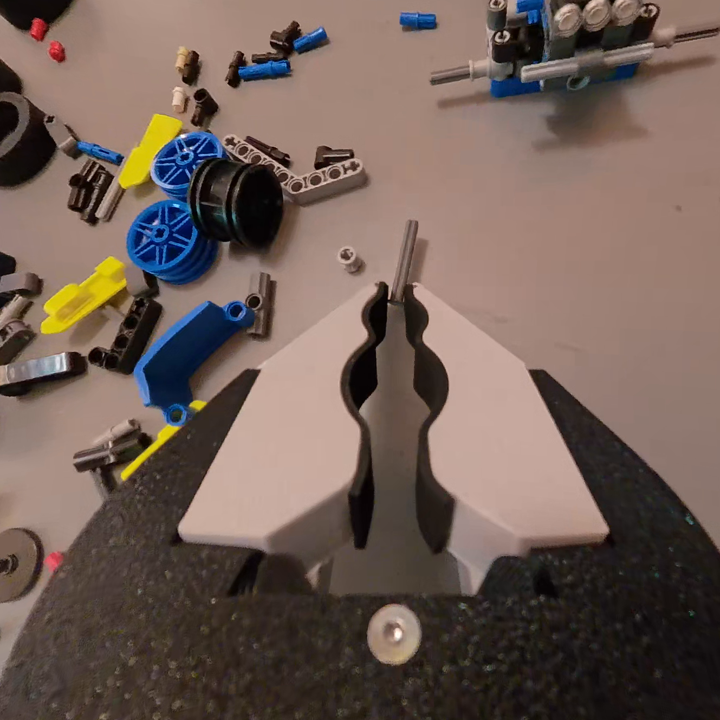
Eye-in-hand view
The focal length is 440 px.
**Question:** between the surface at (279, 380) and the surface at (481, 105) which is further from camera
**Answer:** The surface at (481, 105)

**Question:** distance camera the surface at (273, 34)
Use centimeters. No need to be exact.
**Answer:** 19 cm

**Question:** Please report the distance between the lens and the surface at (190, 252). Use centimeters. No need to be exact.
**Answer:** 17 cm

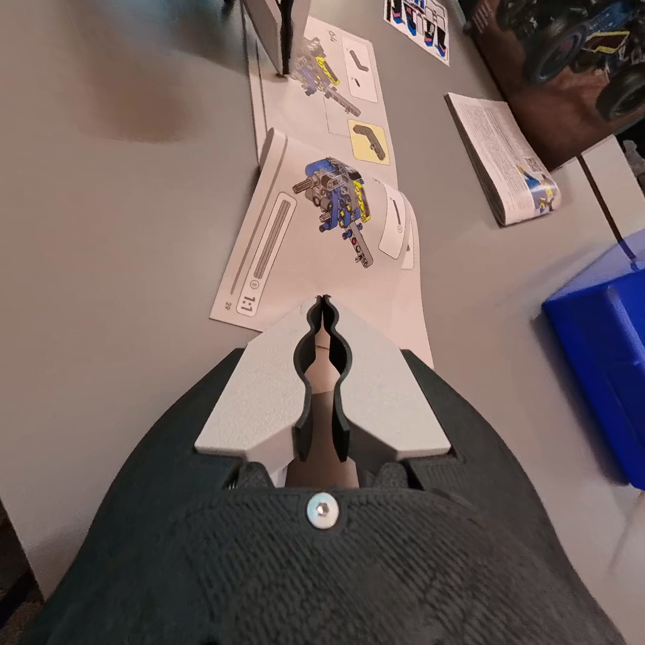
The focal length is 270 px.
**Question:** between the surface at (617, 86) and the surface at (142, 252) which is further from camera
**Answer:** The surface at (617, 86)

**Question:** distance camera the surface at (54, 251)
Use centimeters. No need to be exact.
**Answer:** 11 cm

**Question:** Please report the distance between the lens and the surface at (90, 35). Use centimeters. No need to be exact.
**Answer:** 14 cm

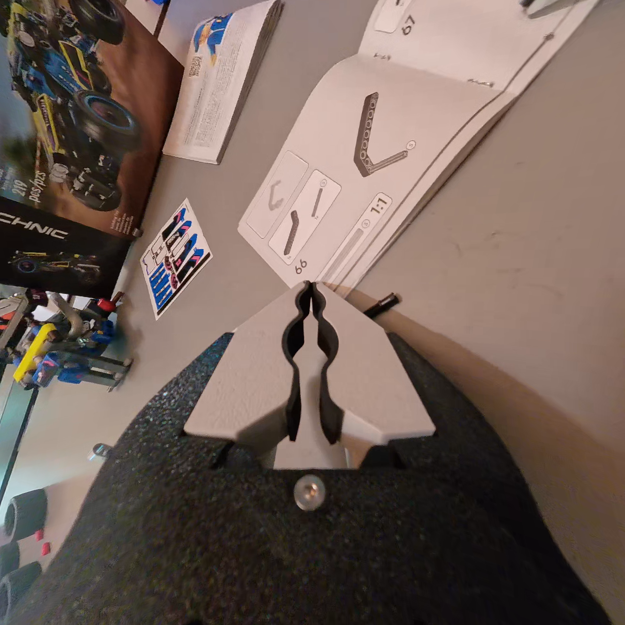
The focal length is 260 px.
**Question:** between the surface at (610, 6) and the surface at (166, 90) which is further from camera
**Answer:** The surface at (166, 90)

**Question:** distance camera the surface at (213, 395)
Use centimeters. No need to be exact.
**Answer:** 7 cm

**Question:** Please report the distance between the lens and the surface at (561, 417). Use centimeters. No need to be exact.
**Answer:** 9 cm

